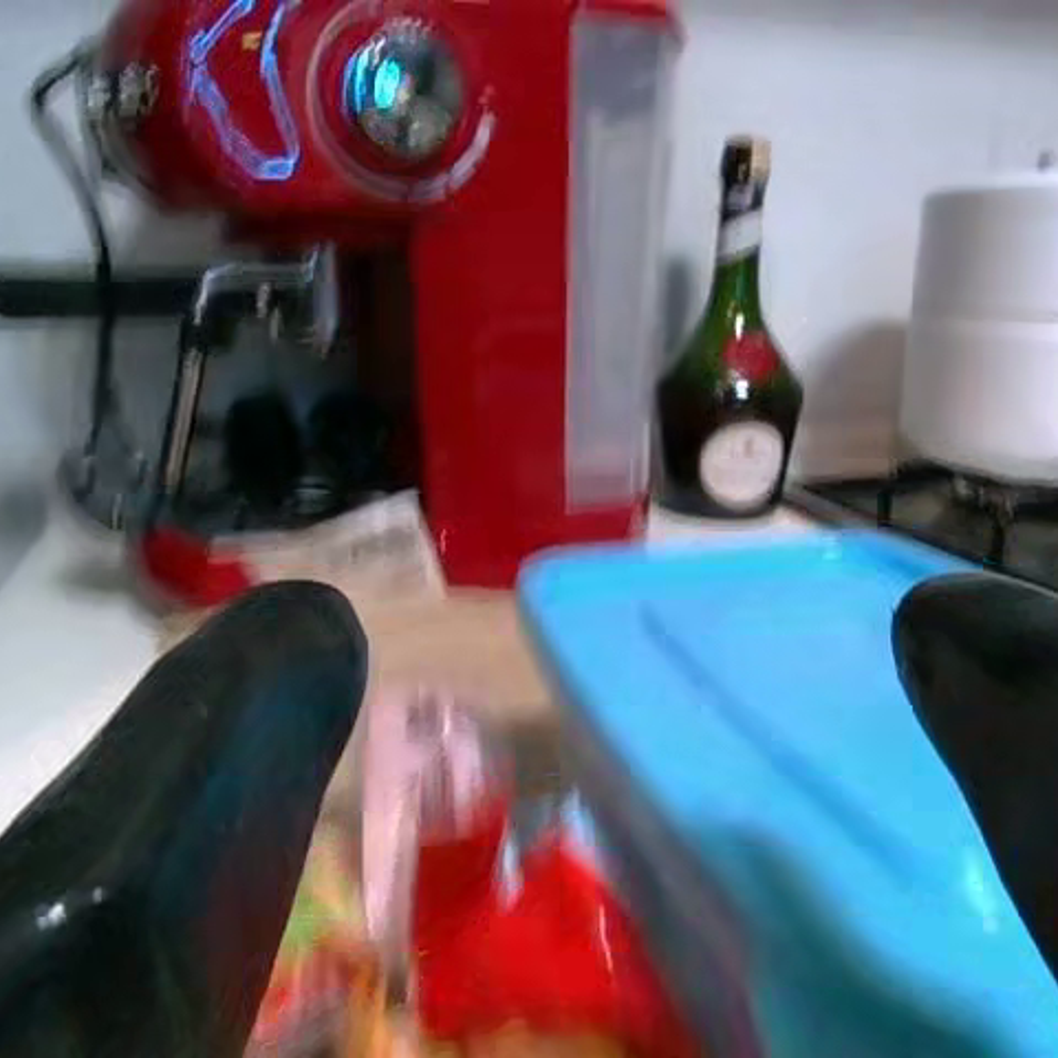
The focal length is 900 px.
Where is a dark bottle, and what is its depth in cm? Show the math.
Pixel: (728, 397)
Endpoints: (729, 142), (729, 516)
Span in pixels = 516 - 142 = 374 px
Real span: about 24.2 cm
Depth = focal length * real span / span in pixels = 900 * 24.2 / 374 = 58.2 cm
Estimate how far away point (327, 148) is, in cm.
35.6
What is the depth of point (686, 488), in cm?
61.6
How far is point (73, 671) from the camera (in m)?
0.38
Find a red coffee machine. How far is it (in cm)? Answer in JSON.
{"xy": [468, 148], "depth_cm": 38.0}
